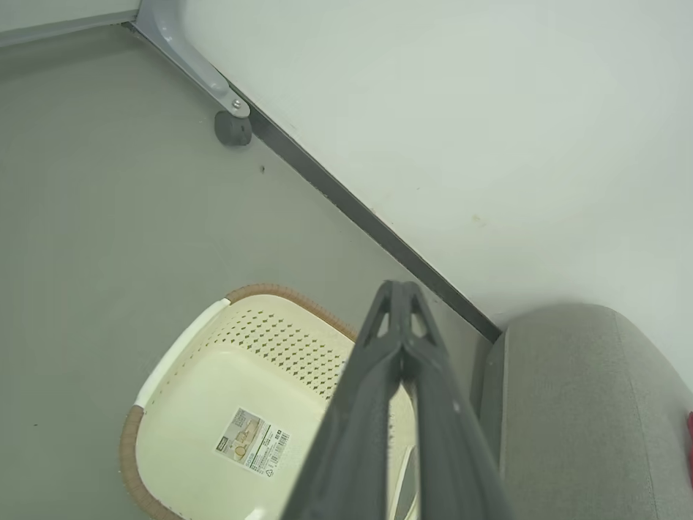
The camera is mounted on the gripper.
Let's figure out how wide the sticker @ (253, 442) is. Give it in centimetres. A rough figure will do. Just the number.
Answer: 8
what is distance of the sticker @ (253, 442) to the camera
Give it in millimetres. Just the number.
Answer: 469
